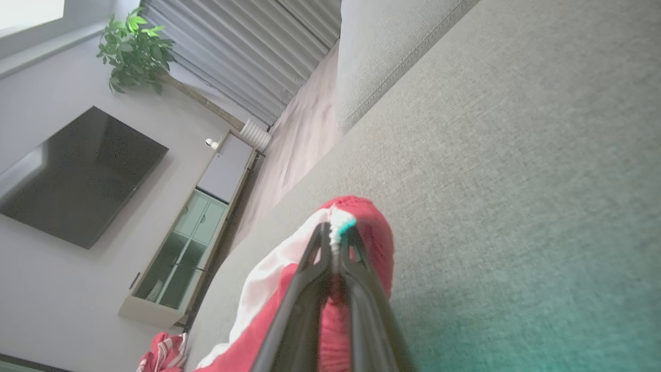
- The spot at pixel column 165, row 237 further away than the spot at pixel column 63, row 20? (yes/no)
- No.
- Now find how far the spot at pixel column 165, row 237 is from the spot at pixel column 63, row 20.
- 2.54 m.
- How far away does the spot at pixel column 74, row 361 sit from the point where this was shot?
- 1.45 m.
